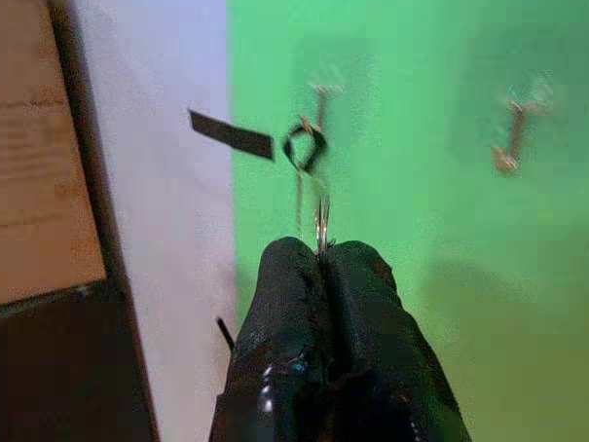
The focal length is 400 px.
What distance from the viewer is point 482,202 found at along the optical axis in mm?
167

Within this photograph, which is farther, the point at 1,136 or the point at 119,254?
the point at 119,254

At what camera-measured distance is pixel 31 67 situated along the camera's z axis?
1.490 ft

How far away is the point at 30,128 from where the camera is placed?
1.550 feet

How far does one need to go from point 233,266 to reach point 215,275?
4.1 centimetres

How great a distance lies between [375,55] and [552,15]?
72 millimetres

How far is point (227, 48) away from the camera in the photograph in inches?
10.62

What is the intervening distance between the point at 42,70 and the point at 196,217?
0.28m

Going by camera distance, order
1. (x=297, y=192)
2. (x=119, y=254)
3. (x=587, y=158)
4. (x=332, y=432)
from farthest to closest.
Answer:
(x=119, y=254)
(x=297, y=192)
(x=587, y=158)
(x=332, y=432)

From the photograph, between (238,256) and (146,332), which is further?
(146,332)

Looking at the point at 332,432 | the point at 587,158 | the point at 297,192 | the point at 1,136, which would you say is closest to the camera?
the point at 332,432

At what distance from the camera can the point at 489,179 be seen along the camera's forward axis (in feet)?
0.53

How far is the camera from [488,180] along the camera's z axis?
16.2 centimetres

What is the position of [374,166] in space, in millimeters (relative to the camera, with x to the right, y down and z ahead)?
(41, -28, 203)

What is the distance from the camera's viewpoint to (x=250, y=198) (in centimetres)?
29.9

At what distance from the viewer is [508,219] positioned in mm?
161

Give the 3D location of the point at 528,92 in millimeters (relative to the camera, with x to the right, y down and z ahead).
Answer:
(84, -47, 143)

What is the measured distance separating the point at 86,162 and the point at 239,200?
41.1 centimetres

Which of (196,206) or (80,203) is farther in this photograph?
(80,203)

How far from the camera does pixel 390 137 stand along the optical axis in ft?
0.63

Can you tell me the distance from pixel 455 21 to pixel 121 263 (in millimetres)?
606

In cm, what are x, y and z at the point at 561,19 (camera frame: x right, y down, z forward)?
(8.8, -6.6, 13.1)

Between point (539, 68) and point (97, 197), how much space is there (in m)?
0.62
